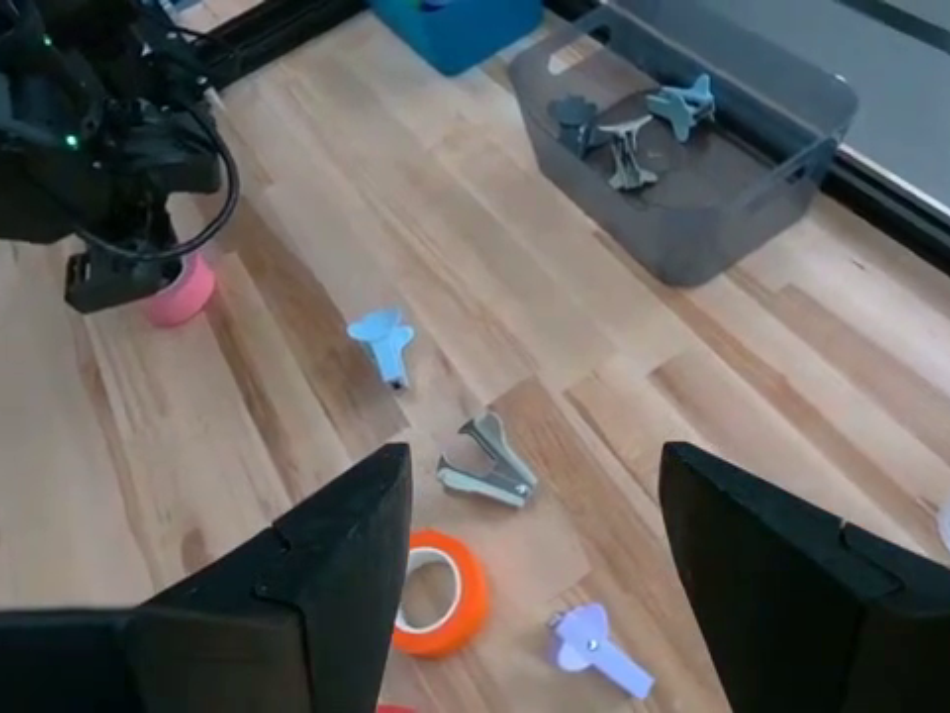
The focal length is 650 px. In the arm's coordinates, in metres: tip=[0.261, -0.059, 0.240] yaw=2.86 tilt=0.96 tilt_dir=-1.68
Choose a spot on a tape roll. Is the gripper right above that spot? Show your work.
Tape roll: pixel (436, 640)
Going straight down, the gripper lands at: (626, 665)
Error right in the image ≈ -0.090 m
Error up in the image ≈ 0.013 m
Image right, in the arm's axes = (cos(yaw), sin(yaw)) = (cos(2.86), sin(2.86)) = (-0.961, 0.278)
Image up, in the arm's axes = (-sin(yaw), cos(yaw)) = (-0.278, -0.961)
Move = error right × image right + error up × image up = -0.090 × (-0.961, 0.278) + 0.013 × (-0.278, -0.961) = (0.083, -0.038) m
Target = tip + move = (0.261, -0.059) + (0.083, -0.038) = (0.344, -0.097) m
Distance to move = √(0.083² + (-0.038)²) = 0.091 m
Lined up (within 0.02 m)? 0.091 ≥ 0.02, so no
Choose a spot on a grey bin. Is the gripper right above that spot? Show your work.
Grey bin: pixel (735, 169)
Going straight down, the gripper lands at: (626, 665)
Error right in the image ≈ 0.115 m
Error up in the image ≈ 0.326 m
Image right, in the arm's axes = (cos(yaw), sin(yaw)) = (cos(2.86), sin(2.86)) = (-0.961, 0.278)
Image up, in the arm's axes = (-sin(yaw), cos(yaw)) = (-0.278, -0.961)
Move = error right × image right + error up × image up = 0.115 × (-0.961, 0.278) + 0.326 × (-0.278, -0.961) = (-0.201, -0.281) m
Target = tip + move = (0.261, -0.059) + (-0.201, -0.281) = (0.060, -0.340) m
Distance to move = √((-0.201)² + (-0.281)²) = 0.345 m
Lined up (within 0.02 m)? 0.345 ≥ 0.02, so no
